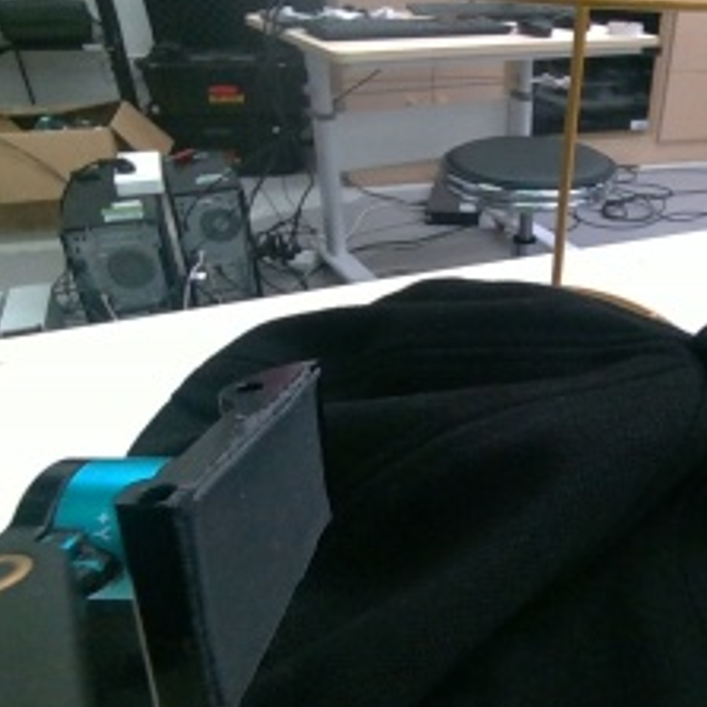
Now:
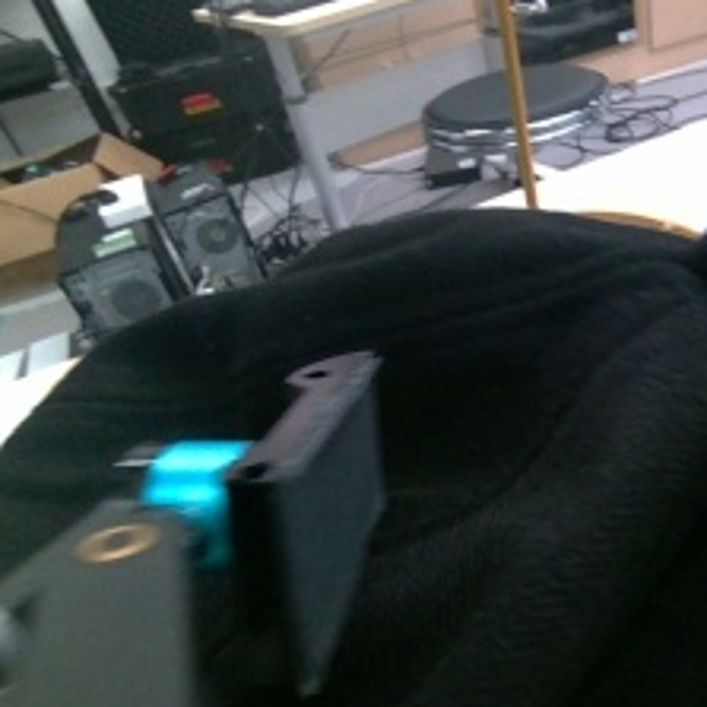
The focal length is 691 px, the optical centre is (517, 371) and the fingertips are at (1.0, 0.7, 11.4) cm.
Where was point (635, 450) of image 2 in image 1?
[586, 481]
